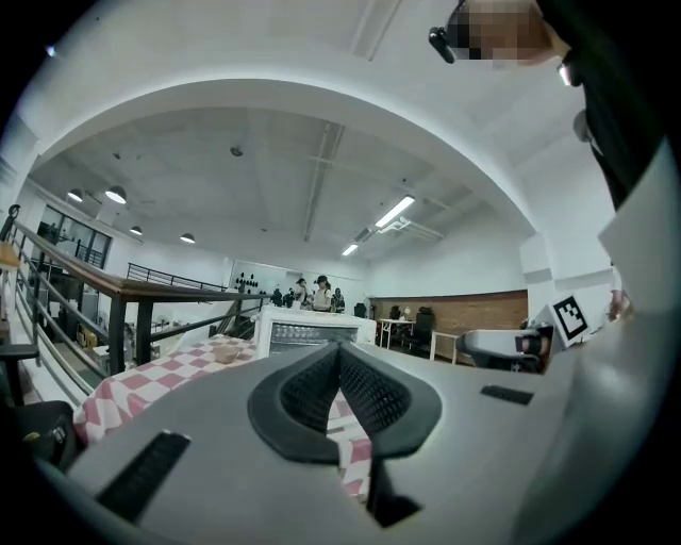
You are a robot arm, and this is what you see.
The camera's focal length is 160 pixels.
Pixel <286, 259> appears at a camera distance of 6.07 m.
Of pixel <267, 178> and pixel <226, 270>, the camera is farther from pixel <226, 270>.
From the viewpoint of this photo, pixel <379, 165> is 2.55 m away.
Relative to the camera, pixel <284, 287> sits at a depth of 6.28 m.
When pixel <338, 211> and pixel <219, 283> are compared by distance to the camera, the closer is pixel <338, 211>.
